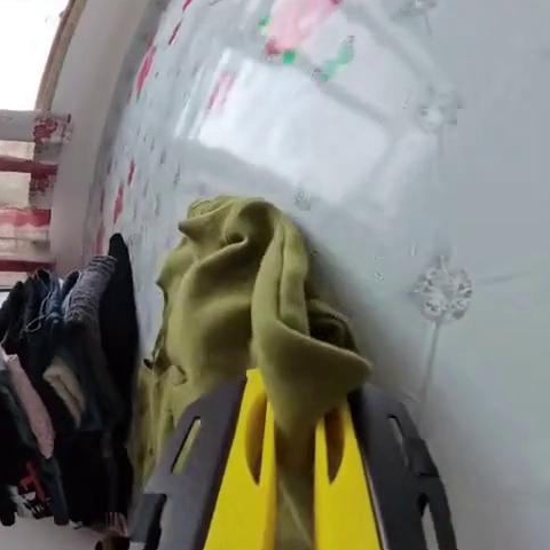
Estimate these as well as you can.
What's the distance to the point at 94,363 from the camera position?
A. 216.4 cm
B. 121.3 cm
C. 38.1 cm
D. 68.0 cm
D. 68.0 cm
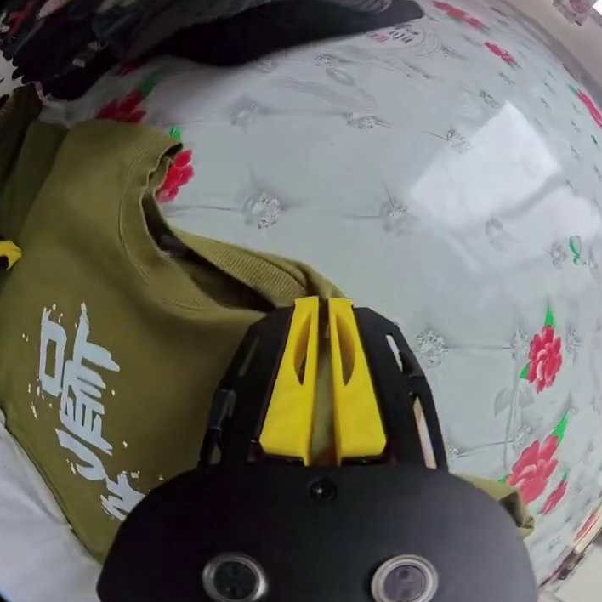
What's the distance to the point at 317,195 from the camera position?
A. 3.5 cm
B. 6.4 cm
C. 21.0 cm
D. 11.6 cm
C. 21.0 cm
